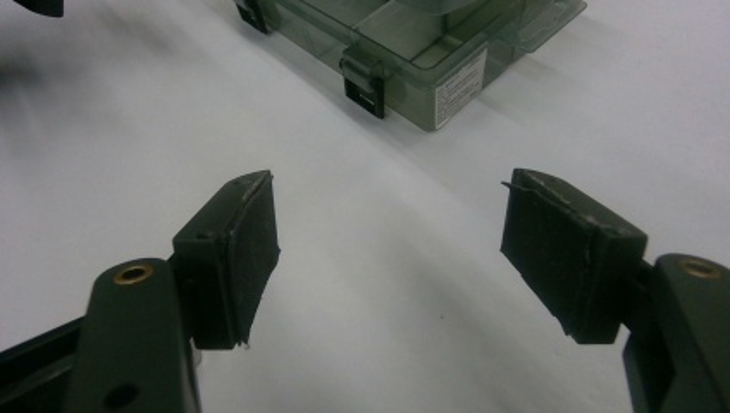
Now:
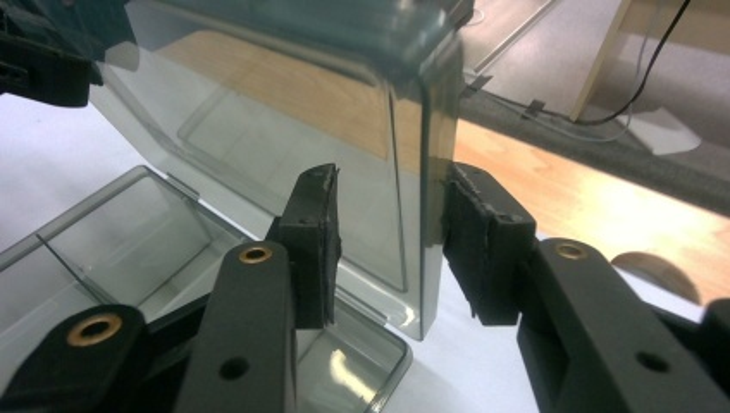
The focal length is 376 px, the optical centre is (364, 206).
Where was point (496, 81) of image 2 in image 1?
out of view
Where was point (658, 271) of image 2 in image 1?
out of view
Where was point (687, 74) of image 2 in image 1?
out of view
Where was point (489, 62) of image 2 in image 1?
out of view
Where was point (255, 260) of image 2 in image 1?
on the gripper
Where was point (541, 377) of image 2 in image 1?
on the gripper
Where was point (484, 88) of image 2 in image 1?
out of view
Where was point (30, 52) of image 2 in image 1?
moved
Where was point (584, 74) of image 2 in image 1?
out of view
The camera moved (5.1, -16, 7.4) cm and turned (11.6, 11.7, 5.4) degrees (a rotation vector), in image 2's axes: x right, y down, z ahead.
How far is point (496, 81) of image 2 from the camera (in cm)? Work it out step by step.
In image 1: out of view, so can't triangulate
Depth by eye: about 158.9 cm
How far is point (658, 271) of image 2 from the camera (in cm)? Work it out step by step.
In image 1: out of view, so can't triangulate
Depth by eye: about 23.4 cm
